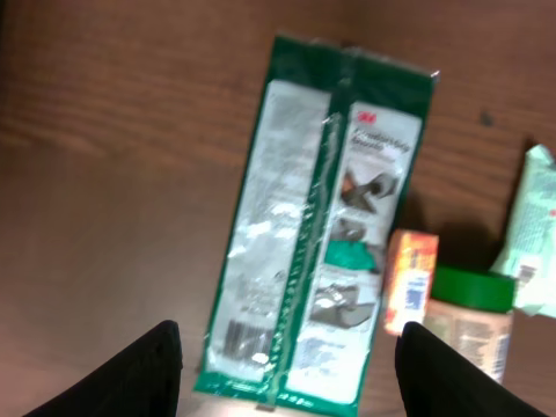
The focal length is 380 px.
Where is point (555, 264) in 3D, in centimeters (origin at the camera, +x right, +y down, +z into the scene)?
(22.7, 4.6, 29.9)

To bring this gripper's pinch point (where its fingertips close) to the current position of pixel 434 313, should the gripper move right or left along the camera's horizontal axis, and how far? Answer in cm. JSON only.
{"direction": "right", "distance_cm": 11.3}

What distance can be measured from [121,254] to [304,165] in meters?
0.166

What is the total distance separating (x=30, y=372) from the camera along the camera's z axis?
12.29 inches

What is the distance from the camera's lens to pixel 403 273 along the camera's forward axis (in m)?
0.268

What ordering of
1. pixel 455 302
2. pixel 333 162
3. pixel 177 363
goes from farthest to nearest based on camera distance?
pixel 333 162
pixel 455 302
pixel 177 363

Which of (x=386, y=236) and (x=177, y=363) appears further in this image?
(x=386, y=236)

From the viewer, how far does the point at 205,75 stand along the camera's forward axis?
308 mm

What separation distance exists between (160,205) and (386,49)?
22.8 centimetres

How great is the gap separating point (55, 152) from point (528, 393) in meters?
0.456

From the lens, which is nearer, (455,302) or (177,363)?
(177,363)

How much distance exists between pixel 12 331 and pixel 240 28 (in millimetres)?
311

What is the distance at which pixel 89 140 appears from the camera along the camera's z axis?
0.307 m

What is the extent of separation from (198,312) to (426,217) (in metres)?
0.208

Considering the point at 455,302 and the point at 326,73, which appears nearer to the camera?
the point at 455,302

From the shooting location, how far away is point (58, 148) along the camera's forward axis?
30.6cm

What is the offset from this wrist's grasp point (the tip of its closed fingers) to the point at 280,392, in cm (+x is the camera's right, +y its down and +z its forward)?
(0.1, 11.6, 21.0)

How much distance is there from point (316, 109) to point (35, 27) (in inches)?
9.22

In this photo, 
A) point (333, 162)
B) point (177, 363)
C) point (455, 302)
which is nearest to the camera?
point (177, 363)

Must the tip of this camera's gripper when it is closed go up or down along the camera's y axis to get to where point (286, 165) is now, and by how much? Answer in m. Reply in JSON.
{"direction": "up", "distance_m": 0.069}

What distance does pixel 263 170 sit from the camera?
30.4 cm

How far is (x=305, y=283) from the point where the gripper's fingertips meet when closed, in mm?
209

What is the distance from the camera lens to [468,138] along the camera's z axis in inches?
12.45

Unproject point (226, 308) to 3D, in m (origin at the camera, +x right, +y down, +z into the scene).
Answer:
(-0.041, 0.081, 0.305)

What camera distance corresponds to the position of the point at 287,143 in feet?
0.991

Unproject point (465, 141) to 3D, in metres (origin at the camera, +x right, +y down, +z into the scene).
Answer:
(0.160, -0.057, 0.316)

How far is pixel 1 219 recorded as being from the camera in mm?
307
